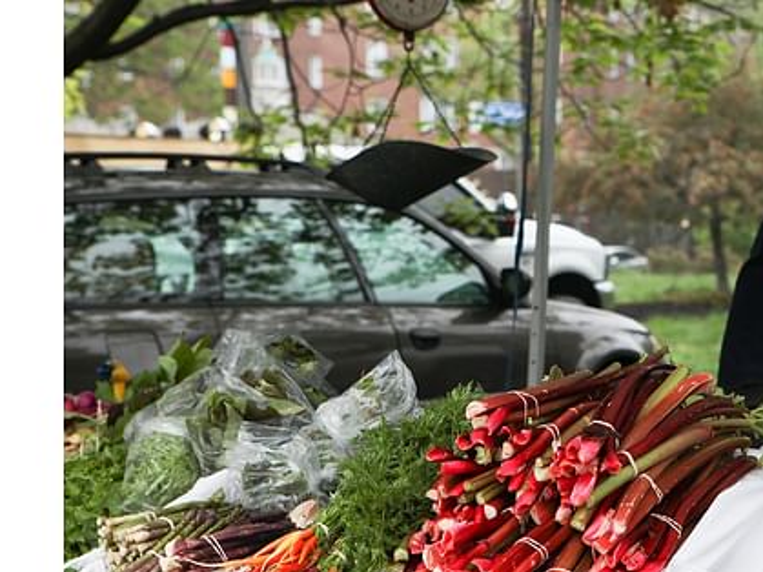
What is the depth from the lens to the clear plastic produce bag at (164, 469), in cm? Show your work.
Edges: (158, 416), (158, 508)
Real size parallel to the image plane ~ 23.2 cm
Size in the image = 508 - 416 = 92 px
Focal length ~ 1530 px
Depth = focal length * real size / size in the image = 1530 * 23.2 / 92 = 385.8 cm
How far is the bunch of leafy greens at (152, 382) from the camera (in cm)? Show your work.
Edges: (106, 419), (213, 339)
Real size parallel to the image plane ~ 40.5 cm
Size in the image = sqrt((213 - 106)**2 + (419 - 339)**2) = 134 px
Depth = focal length * real size / size in the image = 1530 * 40.5 / 134 = 462.4 cm
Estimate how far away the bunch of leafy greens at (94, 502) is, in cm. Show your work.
Edges: (96, 439), (94, 548)
Real size parallel to the image plane ~ 27.6 cm
Size in the image = sqrt((96 - 94)**2 + (548 - 439)**2) = 109 px
Depth = focal length * real size / size in the image = 1530 * 27.6 / 109 = 387.4 cm
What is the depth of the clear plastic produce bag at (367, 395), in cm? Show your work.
Edges: (326, 435), (412, 373)
Real size parallel to the image plane ~ 26.0 cm
Size in the image = sqrt((412 - 326)**2 + (435 - 373)**2) = 106 px
Depth = focal length * real size / size in the image = 1530 * 26.0 / 106 = 375.3 cm
